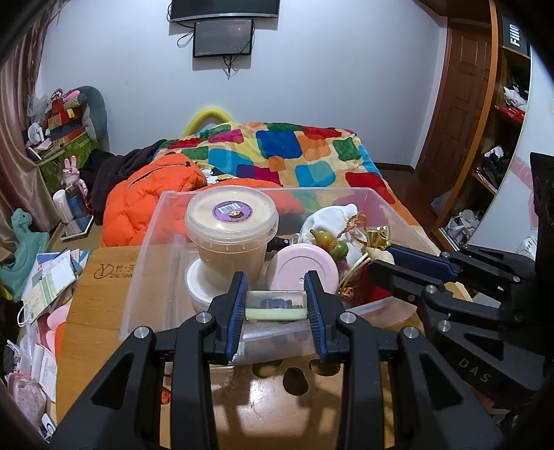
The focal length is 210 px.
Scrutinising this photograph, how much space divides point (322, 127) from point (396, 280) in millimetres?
1807

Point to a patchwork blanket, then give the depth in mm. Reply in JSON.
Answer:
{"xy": [277, 152], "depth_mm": 737}

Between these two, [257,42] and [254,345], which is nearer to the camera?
[254,345]

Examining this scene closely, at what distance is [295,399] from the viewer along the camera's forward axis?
12.5 centimetres

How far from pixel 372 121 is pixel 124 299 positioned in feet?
6.96

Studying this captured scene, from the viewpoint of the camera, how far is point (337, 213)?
224 mm

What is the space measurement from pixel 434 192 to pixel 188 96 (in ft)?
8.10

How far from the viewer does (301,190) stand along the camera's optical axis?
238 mm

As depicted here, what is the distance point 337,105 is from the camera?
154.5cm

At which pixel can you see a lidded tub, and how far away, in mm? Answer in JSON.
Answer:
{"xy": [231, 224], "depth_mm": 138}

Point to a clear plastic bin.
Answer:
(148, 249)

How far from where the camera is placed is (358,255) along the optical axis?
0.20 meters

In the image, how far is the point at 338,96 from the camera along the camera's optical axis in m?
1.49

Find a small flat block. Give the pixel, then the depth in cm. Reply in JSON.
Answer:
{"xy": [276, 304], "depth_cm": 10.9}

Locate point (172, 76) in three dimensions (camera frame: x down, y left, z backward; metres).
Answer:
(-1.052, 0.745, -1.114)

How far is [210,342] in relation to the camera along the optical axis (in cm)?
6.9

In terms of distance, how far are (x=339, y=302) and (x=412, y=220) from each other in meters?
0.59

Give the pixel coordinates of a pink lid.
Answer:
[304,270]

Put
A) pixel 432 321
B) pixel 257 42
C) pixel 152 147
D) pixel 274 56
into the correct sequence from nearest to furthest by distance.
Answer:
pixel 432 321 < pixel 152 147 < pixel 257 42 < pixel 274 56

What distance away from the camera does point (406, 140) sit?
1898 millimetres

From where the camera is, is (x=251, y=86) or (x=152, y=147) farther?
(x=251, y=86)

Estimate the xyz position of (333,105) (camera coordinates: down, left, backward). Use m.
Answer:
(-0.989, -0.468, -1.537)
